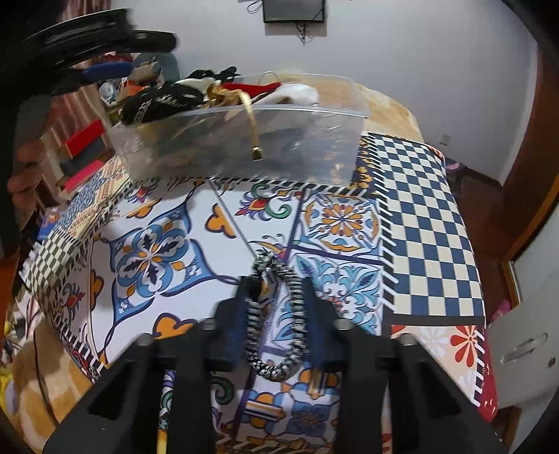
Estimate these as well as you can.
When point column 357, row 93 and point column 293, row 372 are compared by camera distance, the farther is point column 357, row 93.
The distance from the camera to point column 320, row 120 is 14 centimetres.
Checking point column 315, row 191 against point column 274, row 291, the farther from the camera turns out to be point column 315, row 191.
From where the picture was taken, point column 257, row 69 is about 125 centimetres away.
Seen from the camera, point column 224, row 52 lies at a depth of 116 centimetres.
